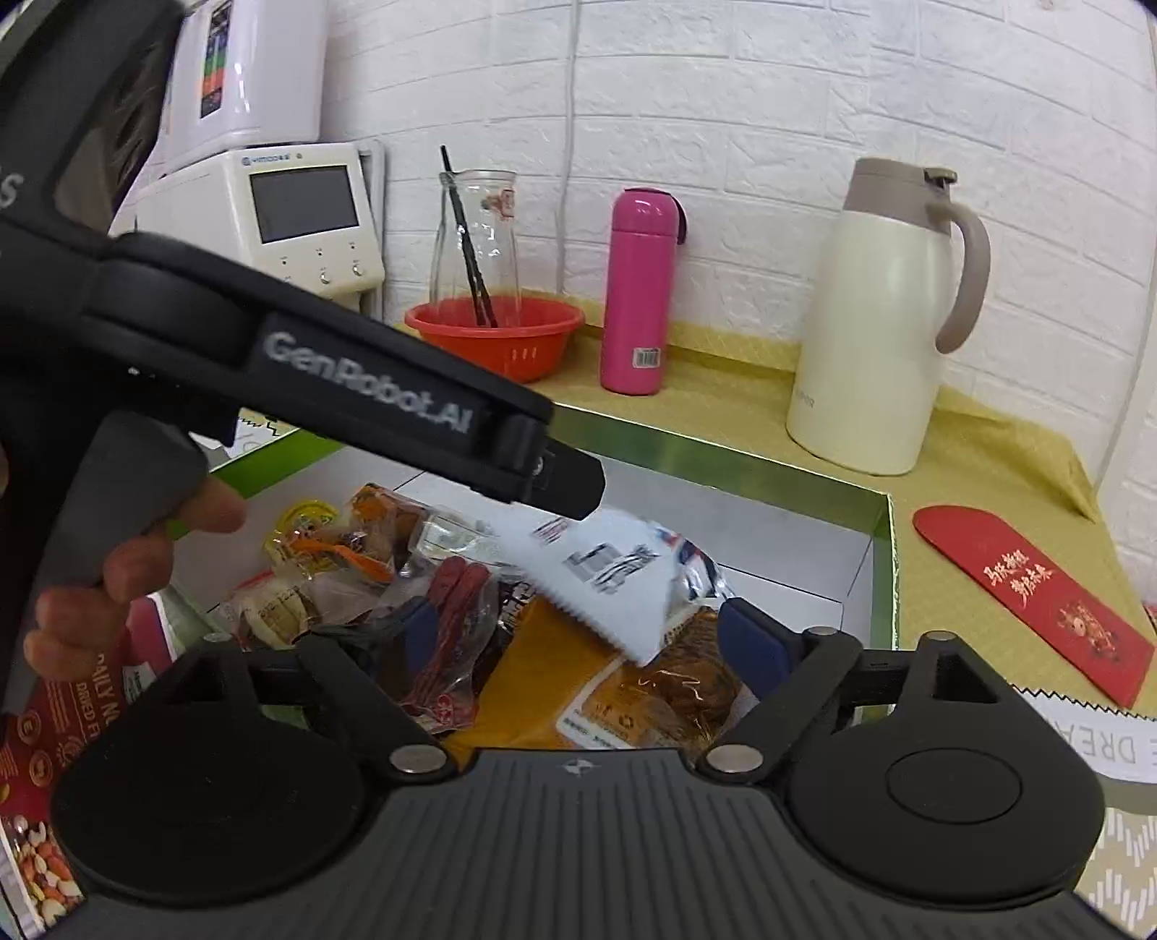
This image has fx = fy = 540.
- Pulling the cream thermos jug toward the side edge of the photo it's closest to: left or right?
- right
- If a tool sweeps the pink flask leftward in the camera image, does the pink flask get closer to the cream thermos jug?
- no
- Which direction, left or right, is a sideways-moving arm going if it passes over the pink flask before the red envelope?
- right
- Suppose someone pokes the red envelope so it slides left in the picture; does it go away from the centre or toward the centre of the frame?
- toward the centre
